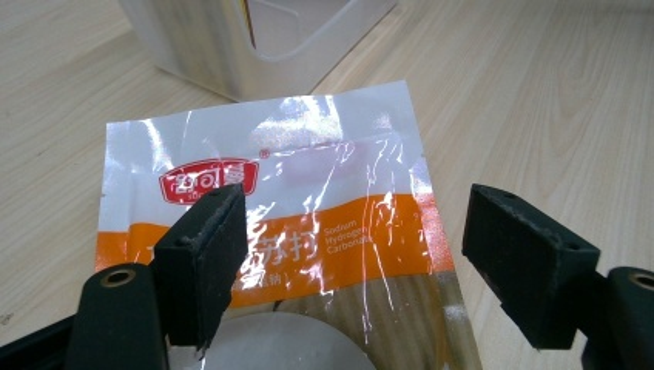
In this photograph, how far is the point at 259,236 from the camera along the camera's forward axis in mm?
149

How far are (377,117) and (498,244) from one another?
0.103 meters

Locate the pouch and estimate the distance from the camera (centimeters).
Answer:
(293, 224), 15.2 centimeters

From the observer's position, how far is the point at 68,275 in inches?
6.43

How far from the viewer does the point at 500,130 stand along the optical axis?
0.750ft

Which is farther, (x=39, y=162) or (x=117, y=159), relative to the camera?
(x=39, y=162)

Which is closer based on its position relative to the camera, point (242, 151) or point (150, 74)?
point (242, 151)

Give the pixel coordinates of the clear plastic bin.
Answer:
(255, 39)

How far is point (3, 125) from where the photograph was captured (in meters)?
0.222

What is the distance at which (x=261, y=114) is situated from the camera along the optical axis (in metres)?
0.169

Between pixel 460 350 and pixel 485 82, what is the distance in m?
0.207

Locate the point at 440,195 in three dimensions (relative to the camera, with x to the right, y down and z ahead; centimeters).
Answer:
(6.6, 0.6, 19.6)

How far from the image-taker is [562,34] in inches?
11.90

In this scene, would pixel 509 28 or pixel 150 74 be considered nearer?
pixel 150 74

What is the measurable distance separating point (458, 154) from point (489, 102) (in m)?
0.062

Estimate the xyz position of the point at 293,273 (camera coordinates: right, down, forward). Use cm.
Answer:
(-1.4, 3.7, 14.0)

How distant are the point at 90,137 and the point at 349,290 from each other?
0.197m

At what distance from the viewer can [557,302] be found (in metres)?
0.068

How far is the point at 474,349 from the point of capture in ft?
0.436
